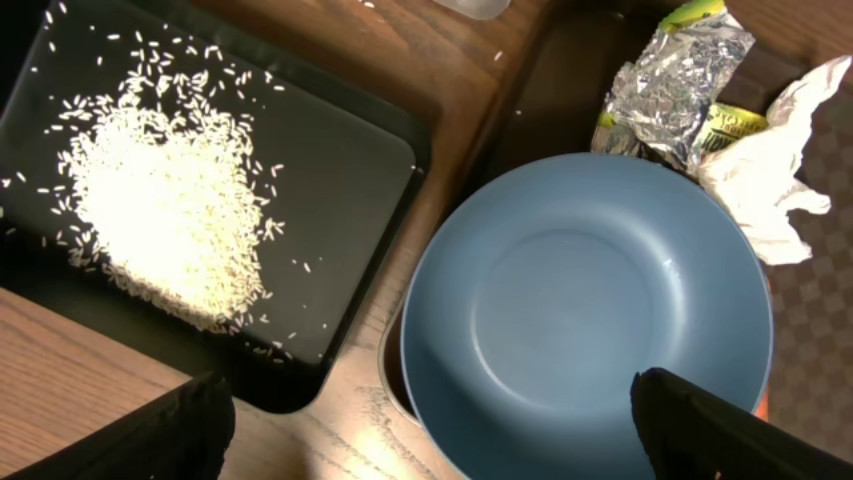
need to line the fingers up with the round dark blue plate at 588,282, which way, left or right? Right!
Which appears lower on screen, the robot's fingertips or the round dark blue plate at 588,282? In the picture, the robot's fingertips appear lower than the round dark blue plate at 588,282.
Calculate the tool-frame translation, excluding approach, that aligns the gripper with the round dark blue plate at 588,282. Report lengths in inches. Move the gripper 4.0 in right and 2.9 in down.
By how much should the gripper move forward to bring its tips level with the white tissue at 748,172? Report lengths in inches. The white tissue at 748,172 is 6.6 in ahead.
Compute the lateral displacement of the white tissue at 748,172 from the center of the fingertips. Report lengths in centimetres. Just about 18.2 cm right.
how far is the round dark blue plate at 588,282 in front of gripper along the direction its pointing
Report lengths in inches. Roughly 6.6 in ahead of the tips.
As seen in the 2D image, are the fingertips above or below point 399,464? The fingertips appear above point 399,464 in the 2D image.
